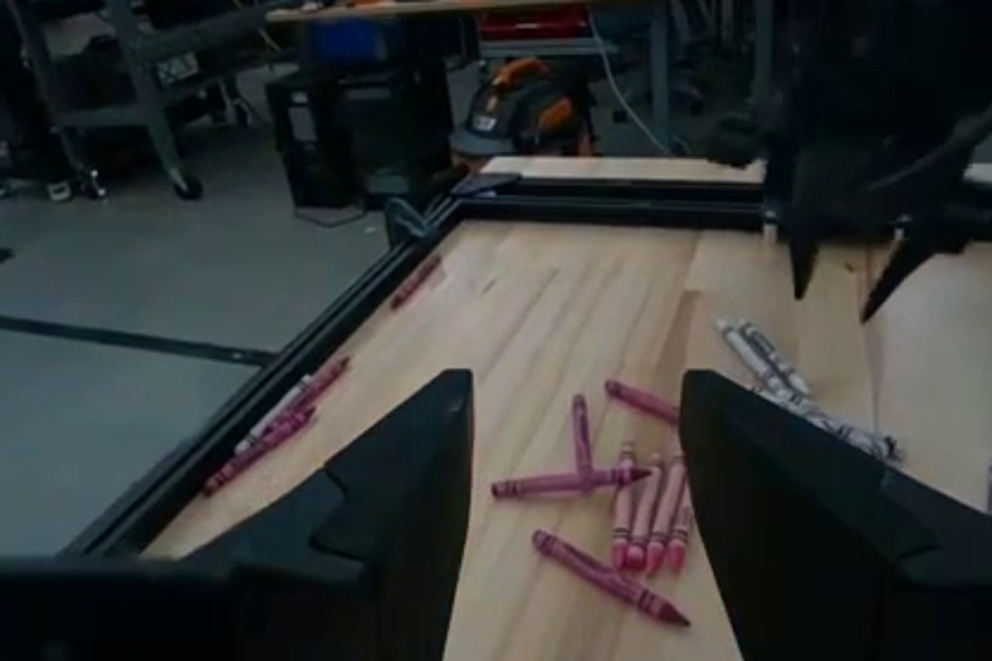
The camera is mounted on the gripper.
In the gripper frame, the vertical correction needed to align with the dark pink crayon seen at (550, 483) is 0.207 m down.
From the end effector fingertips to the red-pink crayon seen at (588, 567) it is 0.306 m.
Looking down the gripper's axis, the fingertips are behind the dark pink crayon seen at (550, 483) by 0.276 m.
